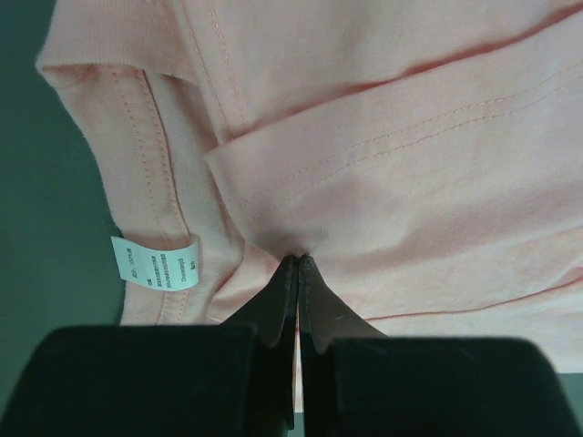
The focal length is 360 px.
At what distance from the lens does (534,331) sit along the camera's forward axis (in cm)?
20.7

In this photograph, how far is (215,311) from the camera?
6.59 inches

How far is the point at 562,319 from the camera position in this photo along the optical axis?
0.677 ft

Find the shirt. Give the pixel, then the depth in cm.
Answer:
(410, 165), 13.6 cm

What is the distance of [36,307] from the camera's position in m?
0.16

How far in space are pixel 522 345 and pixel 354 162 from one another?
0.10 meters

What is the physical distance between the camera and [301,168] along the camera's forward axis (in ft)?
0.43

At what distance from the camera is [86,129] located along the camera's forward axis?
12.2 cm

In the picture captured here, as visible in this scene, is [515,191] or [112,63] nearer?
[112,63]

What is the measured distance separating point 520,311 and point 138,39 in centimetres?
22.1

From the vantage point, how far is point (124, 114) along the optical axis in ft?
0.40

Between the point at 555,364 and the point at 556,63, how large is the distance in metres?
0.20

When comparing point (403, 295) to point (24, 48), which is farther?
point (403, 295)

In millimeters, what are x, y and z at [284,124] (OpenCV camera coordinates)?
(-4, -33, 124)

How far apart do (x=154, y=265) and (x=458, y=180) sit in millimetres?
129

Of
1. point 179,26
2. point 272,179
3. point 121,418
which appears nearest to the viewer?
point 121,418

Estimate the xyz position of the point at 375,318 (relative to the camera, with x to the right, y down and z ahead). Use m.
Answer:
(0.041, 0.052, 0.185)

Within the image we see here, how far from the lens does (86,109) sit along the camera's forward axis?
4.68 inches
